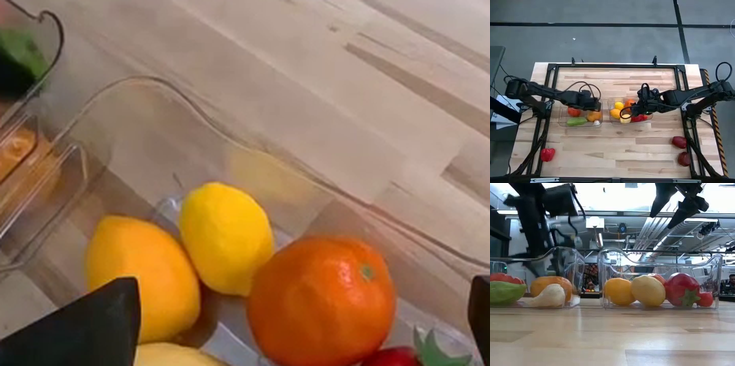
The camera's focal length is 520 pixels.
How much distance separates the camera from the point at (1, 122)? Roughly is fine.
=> 31 centimetres.
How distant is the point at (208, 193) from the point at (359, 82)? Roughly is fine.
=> 15 centimetres.
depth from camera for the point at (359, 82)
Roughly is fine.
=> 37 centimetres.
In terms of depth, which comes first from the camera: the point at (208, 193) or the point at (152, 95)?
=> The point at (208, 193).
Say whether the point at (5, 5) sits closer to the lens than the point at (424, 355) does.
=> No.
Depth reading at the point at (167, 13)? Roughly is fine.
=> 42 centimetres.
